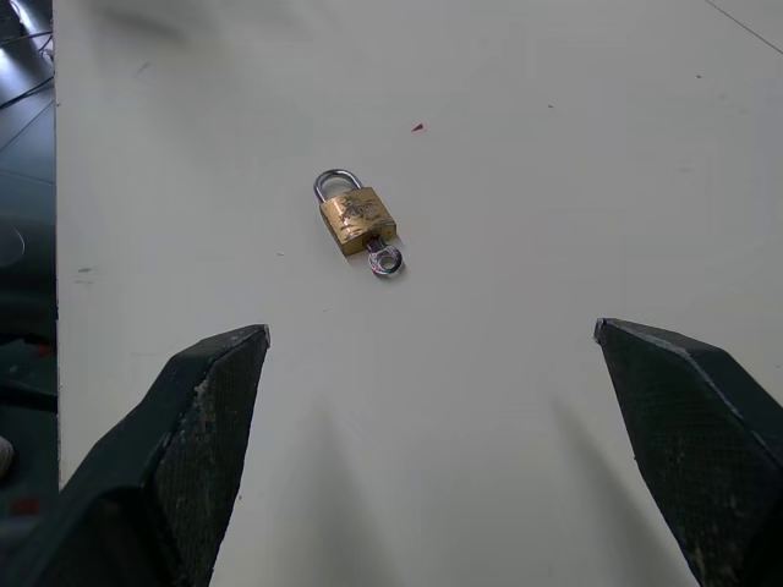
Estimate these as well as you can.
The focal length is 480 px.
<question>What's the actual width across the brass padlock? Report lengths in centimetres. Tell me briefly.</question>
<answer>Close to 2.4 cm.</answer>
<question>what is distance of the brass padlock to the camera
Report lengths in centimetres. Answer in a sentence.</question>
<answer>It's about 18.5 cm away.</answer>
